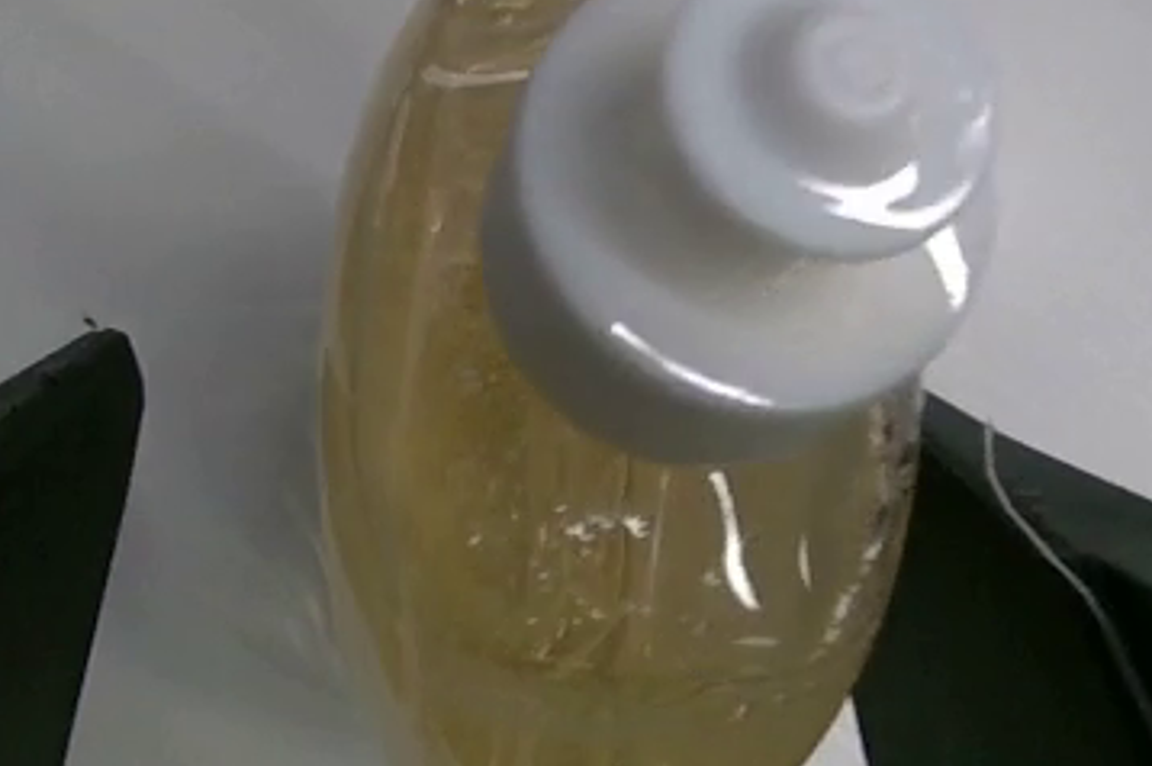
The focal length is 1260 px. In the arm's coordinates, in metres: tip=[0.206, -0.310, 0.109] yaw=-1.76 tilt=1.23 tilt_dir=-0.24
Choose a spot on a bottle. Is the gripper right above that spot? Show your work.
Bottle: pixel (664, 214)
Going straight down, the gripper lands at: (471, 380)
Error right in the picture: about 0.002 m
Error up in the picture: about -0.009 m, ignoring height (the point only appears above the landing spot because of the viewpoint)
Picture right, in the arm's axes = (cos(yaw), sin(yaw)) = (cos(-1.76), sin(-1.76)) = (-0.188, -0.982)
Picture up, in the arm's axes = (-sin(yaw), cos(yaw)) = (0.982, -0.188)
Move = error right * picture right + error up * picture up = 0.002 * (-0.188, -0.982) + (-0.009) * (0.982, -0.188) = (-0.009, 0.000) m
New position = tip + move = (0.206, -0.310) + (-0.009, 0.000) = (0.197, -0.310) m
Length of the move = sqrt((-0.009)^2 + 0.000^2) = 0.009 m
Lined up (within 0.02 m)? 0.009 < 0.02, so yes
